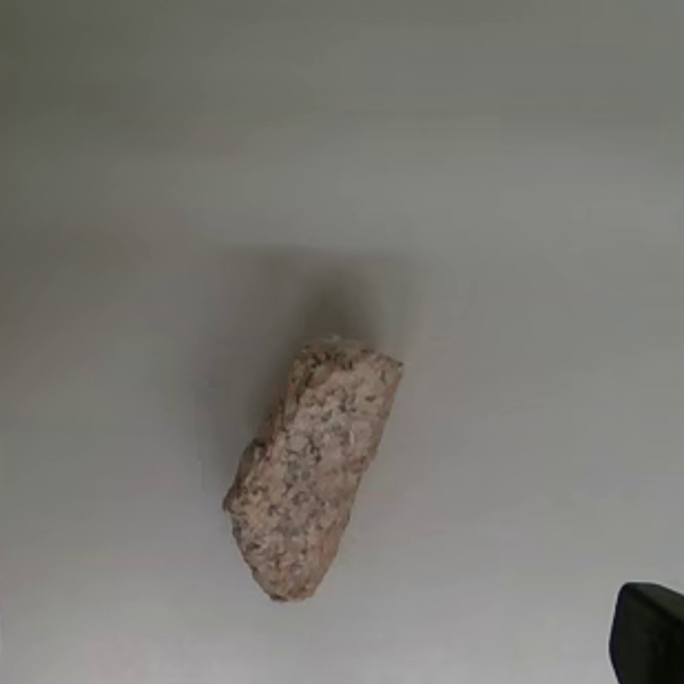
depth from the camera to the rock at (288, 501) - 19 cm
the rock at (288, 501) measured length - 6 cm
